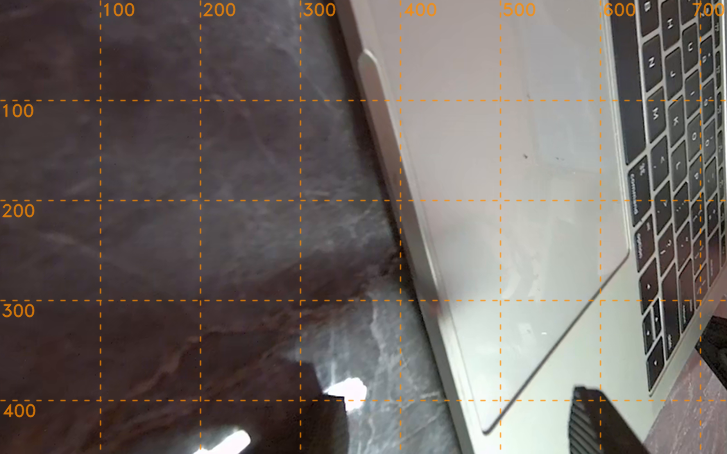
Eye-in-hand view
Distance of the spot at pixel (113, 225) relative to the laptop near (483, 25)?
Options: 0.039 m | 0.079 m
0.079 m
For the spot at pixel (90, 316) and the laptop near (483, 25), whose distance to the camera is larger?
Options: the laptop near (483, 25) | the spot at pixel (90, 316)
the laptop near (483, 25)
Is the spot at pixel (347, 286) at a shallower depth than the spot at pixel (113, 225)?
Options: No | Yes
No
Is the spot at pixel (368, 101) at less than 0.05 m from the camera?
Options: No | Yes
No
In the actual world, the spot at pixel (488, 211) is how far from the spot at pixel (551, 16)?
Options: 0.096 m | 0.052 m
0.052 m
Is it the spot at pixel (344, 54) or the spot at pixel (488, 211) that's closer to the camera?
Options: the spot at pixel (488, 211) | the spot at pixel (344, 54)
the spot at pixel (344, 54)
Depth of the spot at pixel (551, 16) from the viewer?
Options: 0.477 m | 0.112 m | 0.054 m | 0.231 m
0.112 m
